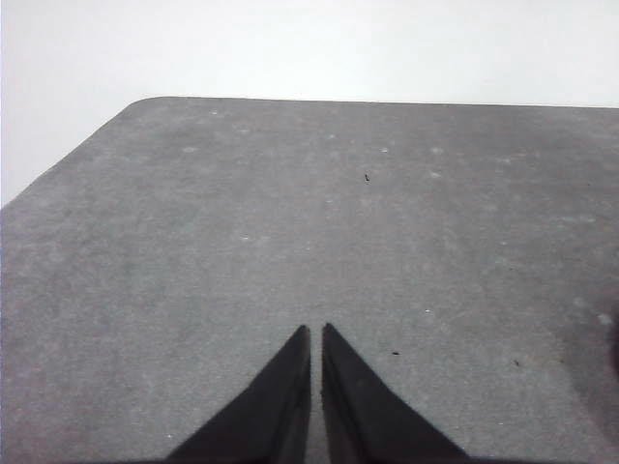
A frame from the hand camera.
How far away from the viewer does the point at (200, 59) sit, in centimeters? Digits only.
67.1

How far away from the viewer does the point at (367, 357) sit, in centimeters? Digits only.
26.9

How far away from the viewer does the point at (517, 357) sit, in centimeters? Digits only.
27.2

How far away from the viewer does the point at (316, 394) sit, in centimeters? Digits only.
24.6

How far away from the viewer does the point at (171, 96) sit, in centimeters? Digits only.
70.9

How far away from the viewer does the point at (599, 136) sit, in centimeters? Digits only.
60.3

